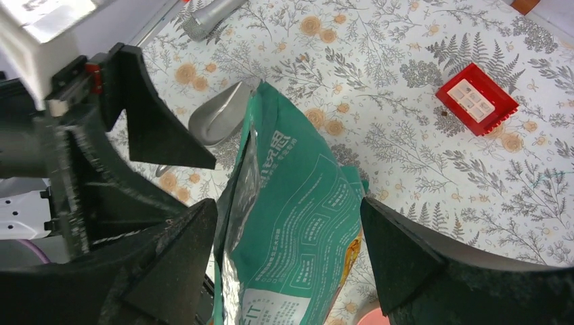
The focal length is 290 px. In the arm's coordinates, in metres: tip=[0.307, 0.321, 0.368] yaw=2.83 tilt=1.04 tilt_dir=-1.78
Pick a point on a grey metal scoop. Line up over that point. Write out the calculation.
Grey metal scoop: pixel (216, 118)
Going straight down, the gripper lands at: (330, 208)
Offset right in the picture ≈ -0.211 m
Offset up in the picture ≈ 0.172 m
Picture right, in the arm's axes = (cos(yaw), sin(yaw)) = (cos(2.83), sin(2.83)) = (-0.952, 0.307)
Picture up, in the arm's axes = (-sin(yaw), cos(yaw)) = (-0.307, -0.952)
Move = offset right × picture right + offset up × picture up = -0.211 × (-0.952, 0.307) + 0.172 × (-0.307, -0.952) = (0.148, -0.229) m
New position = tip + move = (0.307, 0.321) + (0.148, -0.229) = (0.455, 0.092) m
Distance to move = √(0.148² + (-0.229)²) = 0.273 m
Lined up already (within 0.02 m)? 0.273 ≥ 0.02, so no
